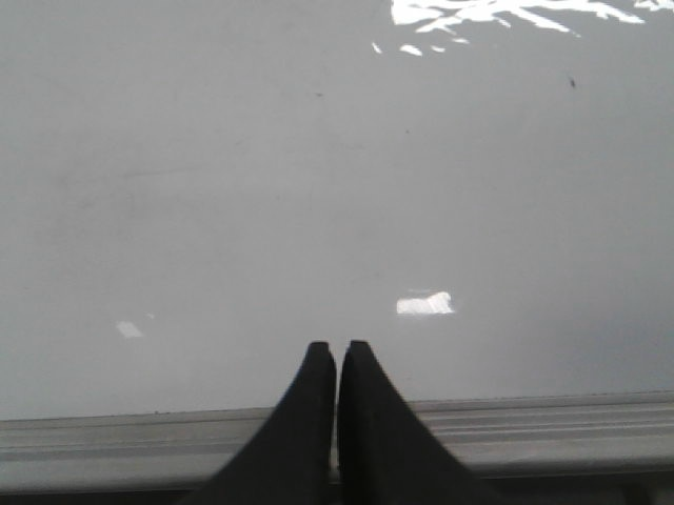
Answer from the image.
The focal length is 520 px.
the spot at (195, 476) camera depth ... 14.6 cm
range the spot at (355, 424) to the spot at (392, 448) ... 1.1 cm
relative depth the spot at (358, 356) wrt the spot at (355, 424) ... 2.2 cm
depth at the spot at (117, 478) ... 14.6 cm
